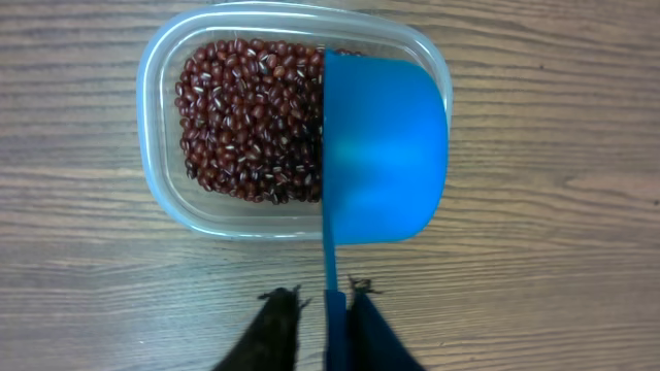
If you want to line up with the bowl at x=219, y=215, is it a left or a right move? left
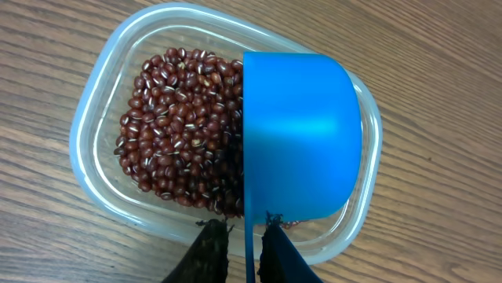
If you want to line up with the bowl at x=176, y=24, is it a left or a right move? left
